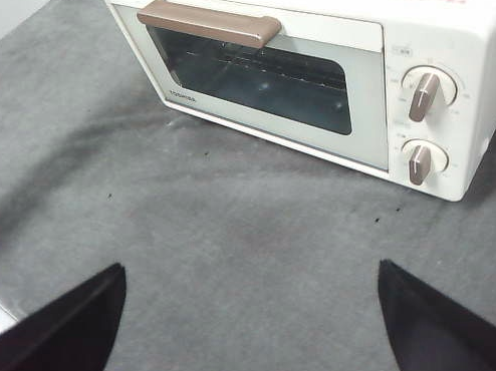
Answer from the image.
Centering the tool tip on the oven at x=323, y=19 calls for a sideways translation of 5cm right.
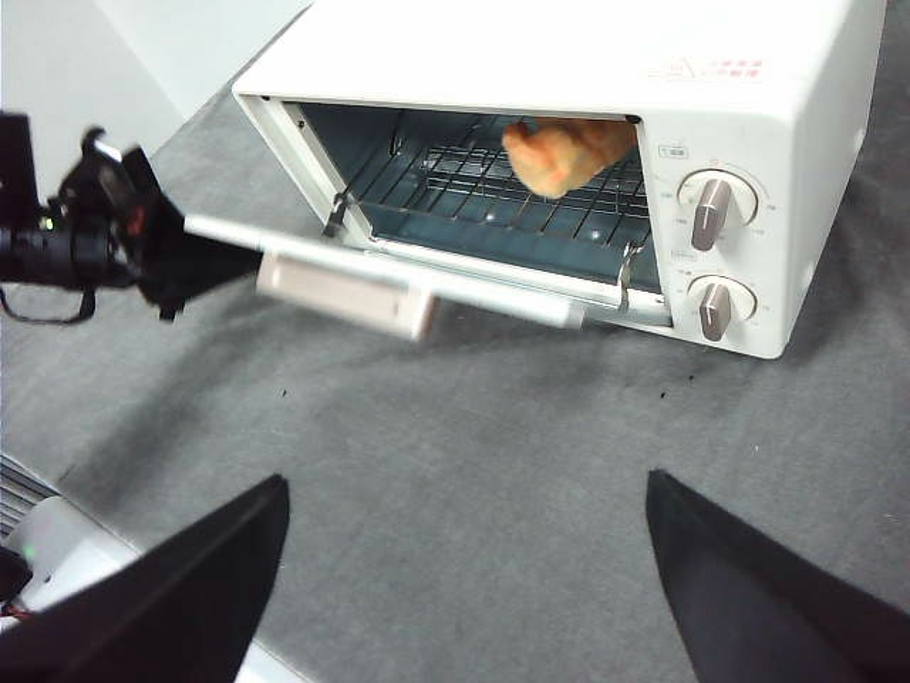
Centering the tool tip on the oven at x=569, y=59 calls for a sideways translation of 5cm right.
